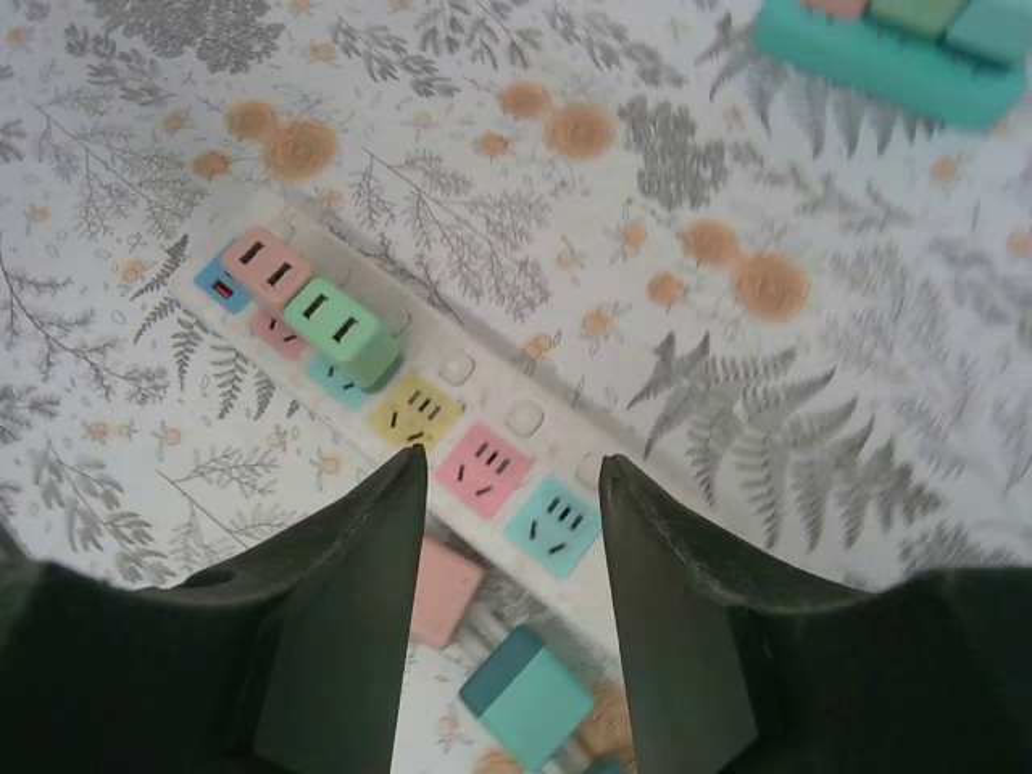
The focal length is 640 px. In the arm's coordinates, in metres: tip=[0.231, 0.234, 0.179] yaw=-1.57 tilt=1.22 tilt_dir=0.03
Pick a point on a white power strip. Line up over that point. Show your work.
White power strip: at (565, 447)
Where the gripper would land: (539, 536)
Gap right in the picture ≈ 0.012 m
Gap up in the picture ≈ 0.040 m
Picture right, in the arm's axes = (cos(yaw), sin(yaw)) = (cos(-1.57), sin(-1.57)) = (0.001, -1.000)
Picture up, in the arm's axes = (-sin(yaw), cos(yaw)) = (1.000, 0.001)
Move = gap right · picture right + gap up · picture up = 0.012 · (0.001, -1.000) + 0.040 · (1.000, 0.001) = (0.040, -0.012) m
Goal = tip + move = (0.231, 0.234) + (0.040, -0.012) = (0.271, 0.222) m
Length of the move = √(0.040² + (-0.012)²) = 0.042 m
Lined up before moving (within 0.02 m)? 0.042 ≥ 0.02, so no
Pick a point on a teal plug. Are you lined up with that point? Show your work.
Teal plug: at (524, 697)
Where the gripper would land: (539, 536)
Gap right in the picture ≈ -0.006 m
Gap up in the picture ≈ -0.066 m
Picture right, in the arm's axes = (cos(yaw), sin(yaw)) = (cos(-1.57), sin(-1.57)) = (0.001, -1.000)
Picture up, in the arm's axes = (-sin(yaw), cos(yaw)) = (1.000, 0.001)
Move = gap right · picture right + gap up · picture up = -0.006 · (0.001, -1.000) + (-0.066) · (1.000, 0.001) = (-0.066, 0.006) m
Goal = tip + move = (0.231, 0.234) + (-0.066, 0.006) = (0.165, 0.240) m
Length of the move = √((-0.066)² + 0.006²) = 0.066 m
Lined up (within 0.02 m)? 0.066 ≥ 0.02, so no
